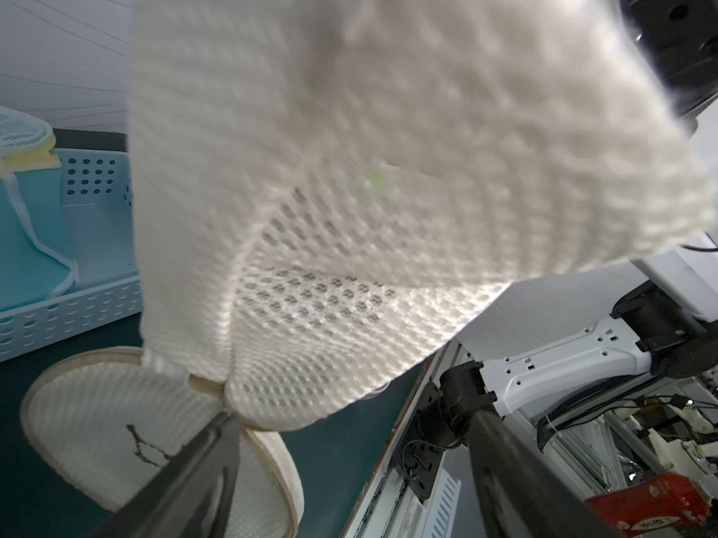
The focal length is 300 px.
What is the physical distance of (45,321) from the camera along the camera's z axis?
0.910 ft

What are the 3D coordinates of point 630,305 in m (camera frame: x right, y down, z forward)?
(0.362, 0.044, 0.410)

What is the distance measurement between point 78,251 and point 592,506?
0.996 metres

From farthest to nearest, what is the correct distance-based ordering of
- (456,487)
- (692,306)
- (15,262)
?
(456,487) > (692,306) > (15,262)

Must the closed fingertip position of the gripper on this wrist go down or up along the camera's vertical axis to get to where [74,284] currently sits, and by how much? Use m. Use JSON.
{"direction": "up", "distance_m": 0.031}

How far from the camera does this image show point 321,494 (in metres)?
0.373

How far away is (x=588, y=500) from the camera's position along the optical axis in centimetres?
66.0

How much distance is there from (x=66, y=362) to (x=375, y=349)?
0.115m

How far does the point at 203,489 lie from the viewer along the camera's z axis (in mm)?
76

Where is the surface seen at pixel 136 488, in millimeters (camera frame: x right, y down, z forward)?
(-104, 96, 142)

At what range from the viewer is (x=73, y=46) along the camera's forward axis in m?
0.452

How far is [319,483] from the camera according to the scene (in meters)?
0.379

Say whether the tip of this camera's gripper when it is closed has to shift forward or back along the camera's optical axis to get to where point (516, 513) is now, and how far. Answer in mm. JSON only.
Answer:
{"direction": "back", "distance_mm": 23}

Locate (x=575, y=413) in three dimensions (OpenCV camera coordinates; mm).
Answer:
(461, 288, 660)

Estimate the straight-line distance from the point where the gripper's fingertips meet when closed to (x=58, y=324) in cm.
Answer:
35.4

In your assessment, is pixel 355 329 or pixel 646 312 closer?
pixel 355 329

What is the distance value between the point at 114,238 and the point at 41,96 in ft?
0.909

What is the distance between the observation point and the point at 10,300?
0.286 metres

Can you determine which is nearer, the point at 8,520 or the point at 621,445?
the point at 8,520

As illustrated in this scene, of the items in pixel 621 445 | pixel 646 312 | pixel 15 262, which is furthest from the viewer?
pixel 621 445

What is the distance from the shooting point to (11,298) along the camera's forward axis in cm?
28.9

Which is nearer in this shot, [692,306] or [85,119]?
[692,306]

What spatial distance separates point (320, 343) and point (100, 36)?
667 mm

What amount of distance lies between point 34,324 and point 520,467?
0.387 metres

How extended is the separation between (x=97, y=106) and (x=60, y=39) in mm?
107

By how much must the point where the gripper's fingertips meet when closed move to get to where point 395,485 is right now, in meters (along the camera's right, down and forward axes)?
(0.052, 0.237, 0.338)

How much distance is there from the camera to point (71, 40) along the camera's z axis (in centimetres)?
44.4
